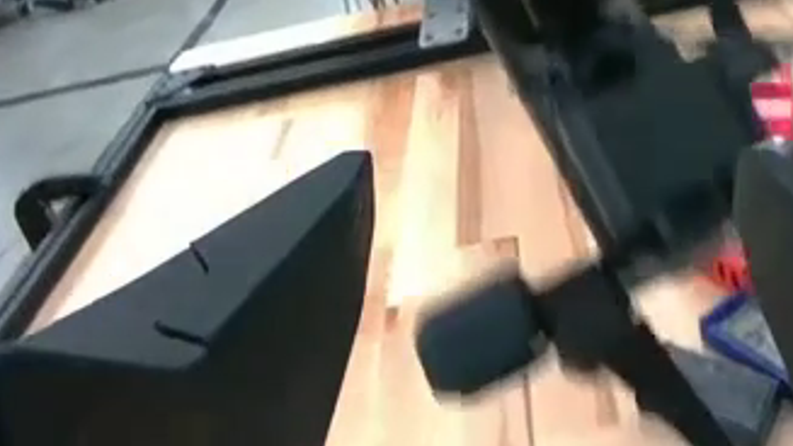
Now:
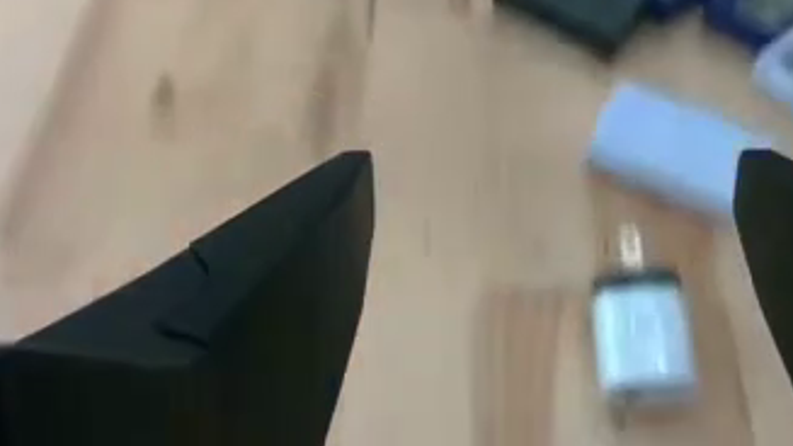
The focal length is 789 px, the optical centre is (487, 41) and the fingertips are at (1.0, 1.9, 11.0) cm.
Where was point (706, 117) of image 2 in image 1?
out of view
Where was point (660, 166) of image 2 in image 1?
out of view
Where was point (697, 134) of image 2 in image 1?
out of view
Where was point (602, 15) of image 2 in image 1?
[744, 410]
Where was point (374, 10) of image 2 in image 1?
[532, 435]
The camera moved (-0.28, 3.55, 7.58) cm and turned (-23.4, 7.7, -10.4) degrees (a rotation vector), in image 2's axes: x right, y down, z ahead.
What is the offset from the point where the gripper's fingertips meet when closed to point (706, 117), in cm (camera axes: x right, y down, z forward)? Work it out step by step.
Match in image 1: out of view, so can't triangulate
Depth by eye: about 30.0 cm
Right of the camera = (x - centre x) * depth / focal length = (706 - 487) * 30.0 / 789 = 8.3 cm
Down from the camera = (y - centre y) * depth / focal length = (117 - 41) * 30.0 / 789 = 2.9 cm
From the fingertips = (right, down, depth) - fingertips = (8.3, 2.9, 30.0) - (1.0, 1.9, 11.0) = (7.3, 1.0, 19.0) cm
Between the fingers? no
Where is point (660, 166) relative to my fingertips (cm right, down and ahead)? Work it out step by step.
Match in image 1: out of view, so can't triangulate
Depth by eye: about 28.5 cm
Right of the camera = (x - centre x) * depth / focal length = (660 - 487) * 28.5 / 789 = 6.2 cm
Down from the camera = (y - centre y) * depth / focal length = (166 - 41) * 28.5 / 789 = 4.5 cm
From the fingertips = (right, down, depth) - fingertips = (6.2, 4.5, 28.5) - (1.0, 1.9, 11.0) = (5.2, 2.6, 17.5) cm
Between the fingers? no
